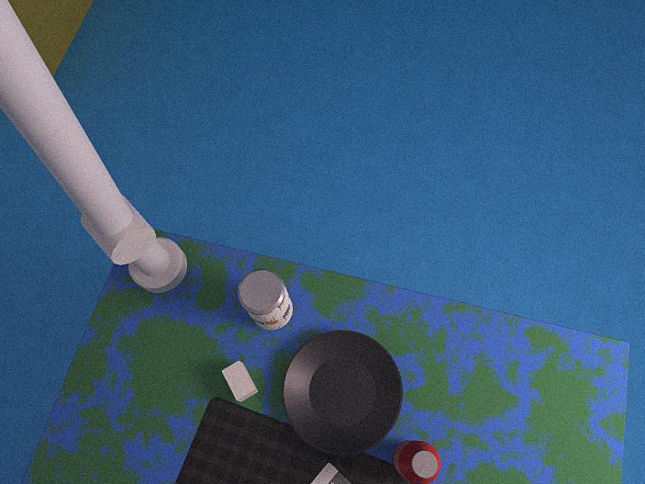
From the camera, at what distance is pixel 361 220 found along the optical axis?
5.961 ft

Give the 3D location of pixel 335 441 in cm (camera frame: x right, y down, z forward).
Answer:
(1.9, 29.0, 73.9)

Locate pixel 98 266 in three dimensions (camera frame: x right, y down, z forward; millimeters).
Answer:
(-782, 87, 1798)

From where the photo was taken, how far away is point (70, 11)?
211.1cm

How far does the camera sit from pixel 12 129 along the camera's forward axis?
2018mm

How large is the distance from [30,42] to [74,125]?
0.308 ft

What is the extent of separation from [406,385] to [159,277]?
42.4 cm

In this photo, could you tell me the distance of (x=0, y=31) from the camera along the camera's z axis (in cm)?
38.5

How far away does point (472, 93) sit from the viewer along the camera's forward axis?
198.9 cm

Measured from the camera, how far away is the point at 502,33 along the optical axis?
6.845ft

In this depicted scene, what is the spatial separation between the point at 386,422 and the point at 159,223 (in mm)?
1339

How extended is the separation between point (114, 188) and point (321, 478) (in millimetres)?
490

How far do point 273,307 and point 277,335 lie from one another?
0.400 feet

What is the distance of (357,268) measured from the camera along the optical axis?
1.75 metres

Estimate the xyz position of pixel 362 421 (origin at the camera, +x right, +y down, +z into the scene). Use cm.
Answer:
(6.0, 26.7, 75.7)

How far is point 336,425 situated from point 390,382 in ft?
0.34

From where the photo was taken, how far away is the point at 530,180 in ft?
6.05

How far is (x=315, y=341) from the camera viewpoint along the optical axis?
78.5cm
